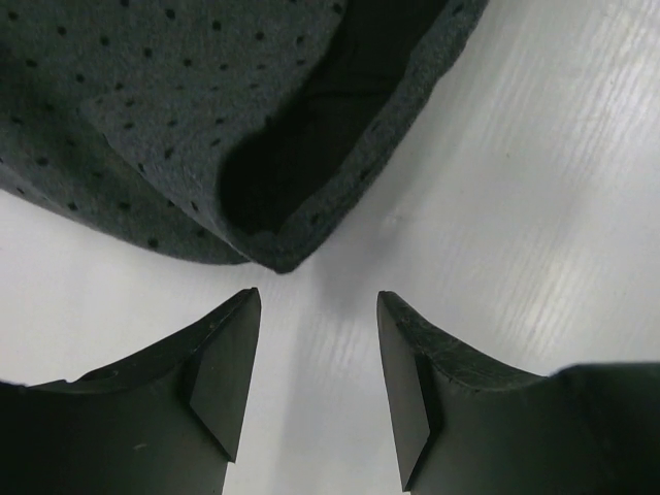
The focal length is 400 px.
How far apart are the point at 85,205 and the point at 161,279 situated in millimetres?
61

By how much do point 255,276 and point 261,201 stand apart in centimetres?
5.2

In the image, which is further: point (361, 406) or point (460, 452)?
point (361, 406)

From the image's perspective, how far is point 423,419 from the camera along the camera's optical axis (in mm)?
73

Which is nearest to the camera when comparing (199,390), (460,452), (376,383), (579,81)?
(460,452)

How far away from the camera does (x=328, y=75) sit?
17.5cm

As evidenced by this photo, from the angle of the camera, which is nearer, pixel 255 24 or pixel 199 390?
pixel 199 390

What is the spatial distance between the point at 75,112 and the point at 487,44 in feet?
0.642

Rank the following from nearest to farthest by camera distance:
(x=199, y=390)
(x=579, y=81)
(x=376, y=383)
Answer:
(x=199, y=390) < (x=579, y=81) < (x=376, y=383)

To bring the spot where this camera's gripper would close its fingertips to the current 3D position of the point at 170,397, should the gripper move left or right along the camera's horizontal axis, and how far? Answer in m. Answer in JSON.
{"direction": "left", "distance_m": 0.022}

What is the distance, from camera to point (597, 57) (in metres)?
0.168

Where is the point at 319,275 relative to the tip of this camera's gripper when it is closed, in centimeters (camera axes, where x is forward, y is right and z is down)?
(5.6, -0.1, -0.5)

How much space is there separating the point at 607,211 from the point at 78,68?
0.840 feet

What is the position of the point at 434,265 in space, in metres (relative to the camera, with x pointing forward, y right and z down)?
(0.192, 0.048, 0.006)

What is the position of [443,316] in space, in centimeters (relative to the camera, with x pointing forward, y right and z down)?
(19.3, 5.3, 3.0)

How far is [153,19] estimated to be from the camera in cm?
19.0

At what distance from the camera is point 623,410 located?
1.26 inches

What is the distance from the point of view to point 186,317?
0.226 m

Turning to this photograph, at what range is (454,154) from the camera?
185mm

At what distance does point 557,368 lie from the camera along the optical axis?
0.183 meters

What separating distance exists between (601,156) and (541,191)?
0.090ft

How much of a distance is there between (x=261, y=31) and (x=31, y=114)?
4.45 inches

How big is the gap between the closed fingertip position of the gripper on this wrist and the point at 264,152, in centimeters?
7.3

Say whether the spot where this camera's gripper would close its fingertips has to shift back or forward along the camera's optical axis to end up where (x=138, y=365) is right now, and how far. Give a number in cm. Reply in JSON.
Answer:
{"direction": "back", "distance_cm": 7.0}

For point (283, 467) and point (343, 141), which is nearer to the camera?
point (343, 141)

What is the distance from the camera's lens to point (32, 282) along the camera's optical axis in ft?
0.820

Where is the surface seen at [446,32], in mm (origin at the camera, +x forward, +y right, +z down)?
(148, 42, -82)
